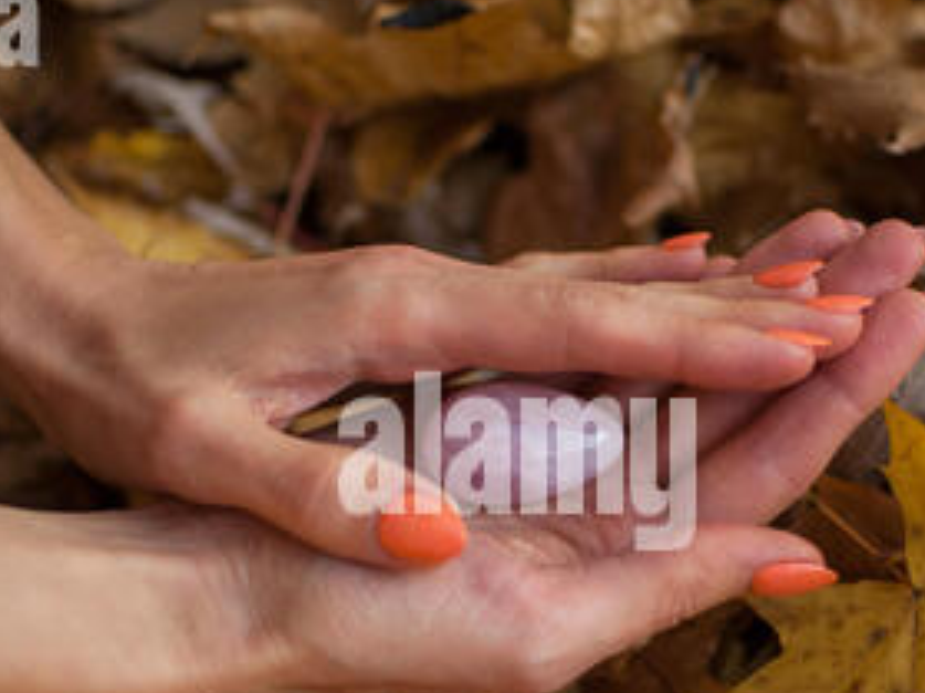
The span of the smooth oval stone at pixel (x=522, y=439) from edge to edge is 25mm.
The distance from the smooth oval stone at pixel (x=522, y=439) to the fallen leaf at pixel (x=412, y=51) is 137mm.
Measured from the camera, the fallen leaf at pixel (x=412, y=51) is 490mm away.
